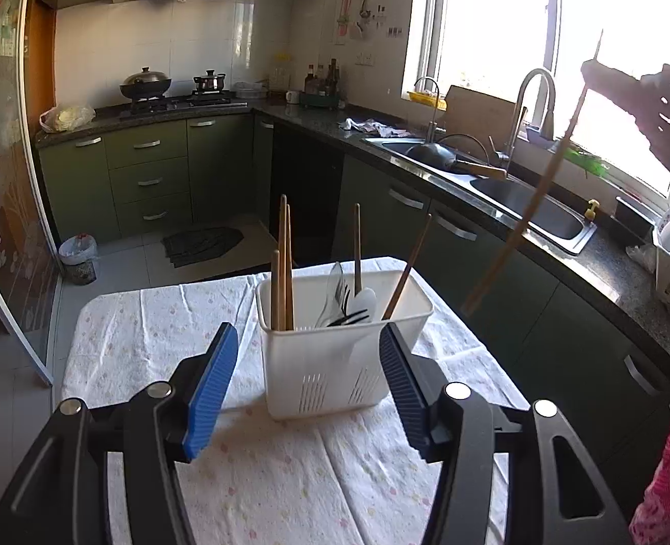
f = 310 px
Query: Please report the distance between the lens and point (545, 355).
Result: Estimated at 60.2 cm.
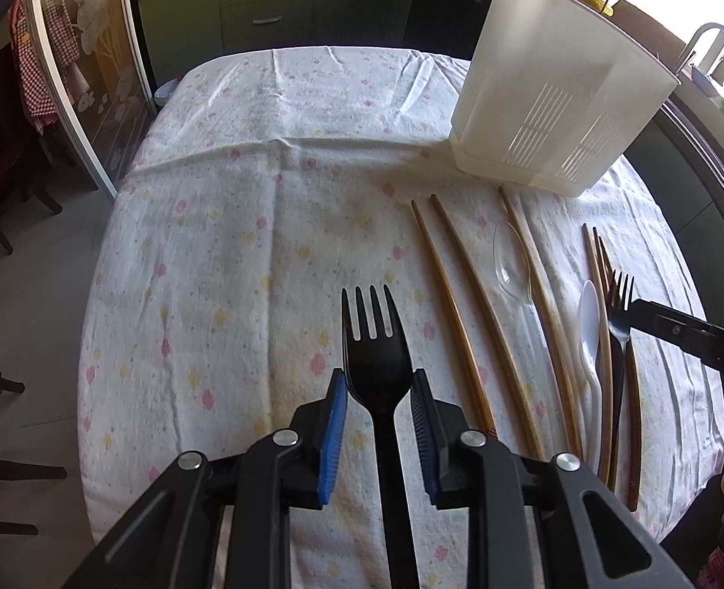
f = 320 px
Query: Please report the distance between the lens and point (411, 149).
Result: Estimated at 22.5 cm.
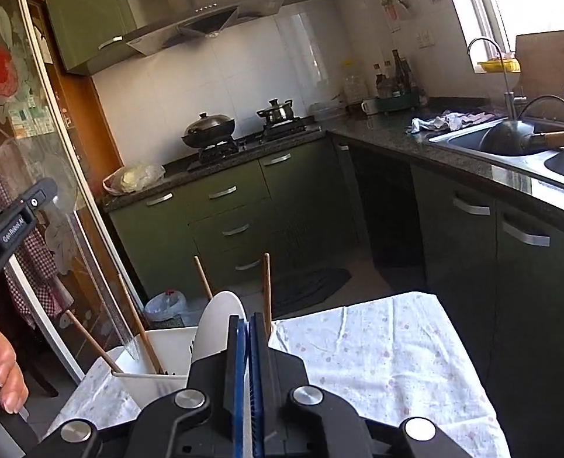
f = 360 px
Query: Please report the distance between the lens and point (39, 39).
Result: Estimated at 144.7 cm.
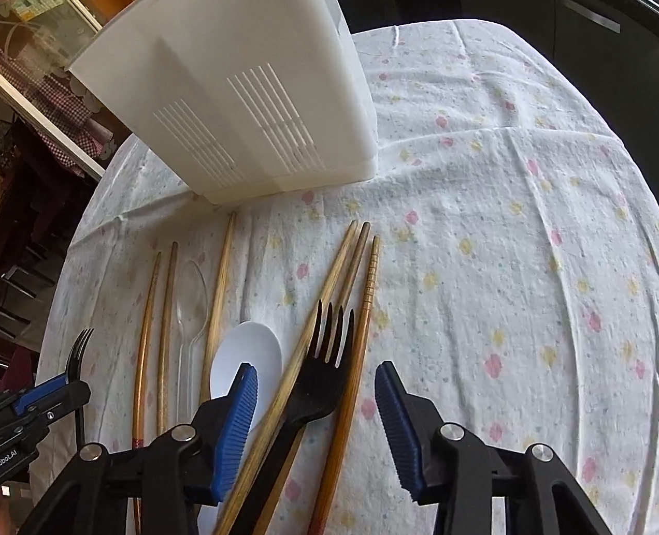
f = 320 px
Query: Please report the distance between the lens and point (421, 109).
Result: Estimated at 21.3 cm.
